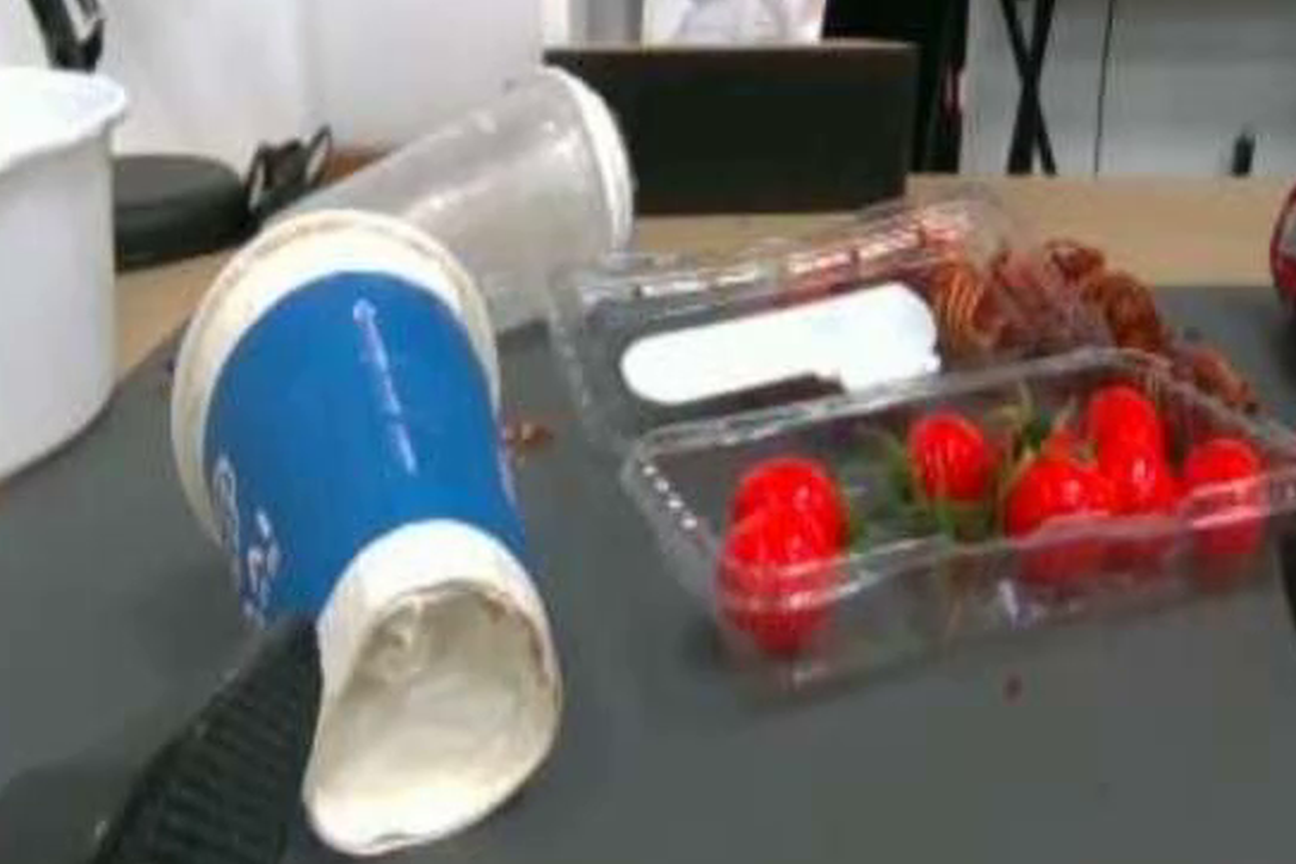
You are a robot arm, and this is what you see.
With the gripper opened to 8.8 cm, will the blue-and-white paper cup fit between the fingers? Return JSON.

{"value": true}

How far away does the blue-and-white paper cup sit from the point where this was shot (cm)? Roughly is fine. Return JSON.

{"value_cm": 28}

